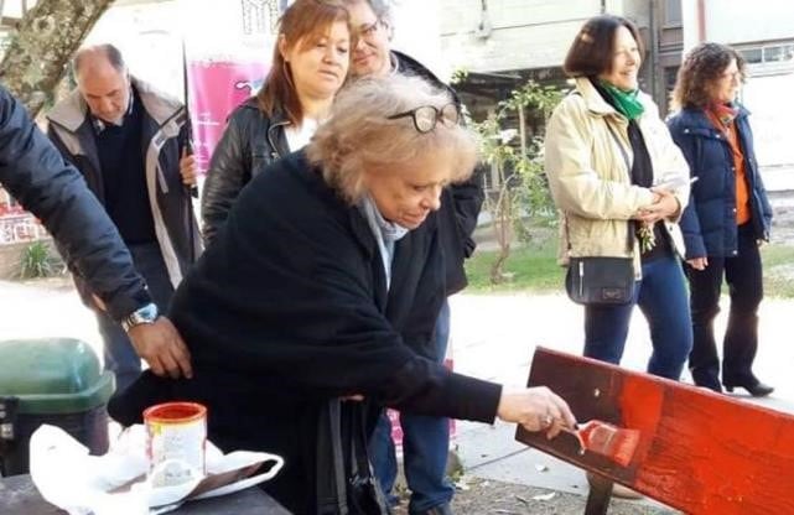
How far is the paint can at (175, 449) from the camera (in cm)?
186.7
